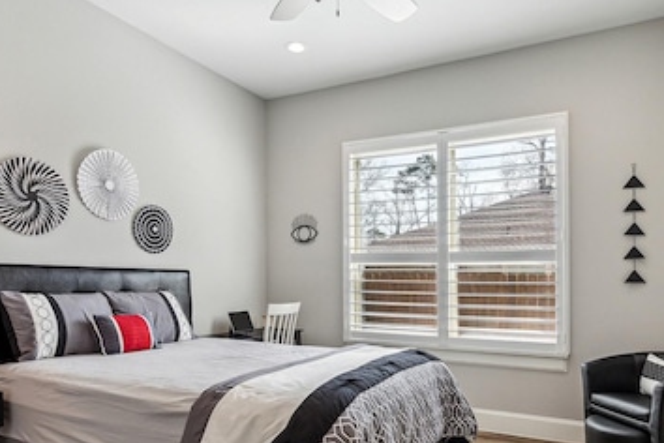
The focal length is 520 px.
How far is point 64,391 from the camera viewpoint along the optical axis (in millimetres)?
2203

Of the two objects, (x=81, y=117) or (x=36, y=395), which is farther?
(x=81, y=117)

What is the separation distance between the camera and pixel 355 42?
3.99 m

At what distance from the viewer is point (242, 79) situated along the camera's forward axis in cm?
475

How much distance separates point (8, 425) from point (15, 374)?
0.24 meters

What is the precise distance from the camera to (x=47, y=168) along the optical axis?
10.4 ft

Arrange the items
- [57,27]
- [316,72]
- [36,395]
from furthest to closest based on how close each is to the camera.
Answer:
[316,72] → [57,27] → [36,395]

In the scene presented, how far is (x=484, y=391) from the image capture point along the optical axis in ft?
12.7

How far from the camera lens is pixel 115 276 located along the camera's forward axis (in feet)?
11.2

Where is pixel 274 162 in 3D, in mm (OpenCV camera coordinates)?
(-551, -536, 5112)

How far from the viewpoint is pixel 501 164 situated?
404cm

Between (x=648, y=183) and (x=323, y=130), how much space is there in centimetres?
264

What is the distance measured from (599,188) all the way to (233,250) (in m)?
2.95

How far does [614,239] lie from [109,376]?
3.30m

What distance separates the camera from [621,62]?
375 centimetres

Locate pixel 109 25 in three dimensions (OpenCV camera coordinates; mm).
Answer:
(-1480, -1273, 3667)

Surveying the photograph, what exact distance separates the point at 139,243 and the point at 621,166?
3419 mm

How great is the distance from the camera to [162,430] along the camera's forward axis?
1.91 meters

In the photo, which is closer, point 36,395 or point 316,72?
point 36,395

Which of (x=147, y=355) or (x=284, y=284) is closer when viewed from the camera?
(x=147, y=355)

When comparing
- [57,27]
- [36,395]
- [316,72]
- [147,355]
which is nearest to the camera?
[36,395]

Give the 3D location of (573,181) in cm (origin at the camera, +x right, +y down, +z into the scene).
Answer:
(173, -27, 379)

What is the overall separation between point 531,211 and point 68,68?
3.27m
